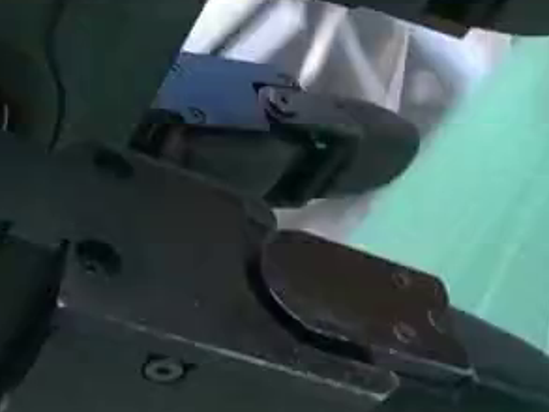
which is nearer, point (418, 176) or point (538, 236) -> That would be point (538, 236).
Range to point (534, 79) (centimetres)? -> Close to 41.9 centimetres.
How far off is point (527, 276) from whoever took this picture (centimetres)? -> Maybe 32.6 centimetres.
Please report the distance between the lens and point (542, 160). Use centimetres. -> Point (542, 160) sits about 36.9 centimetres away.
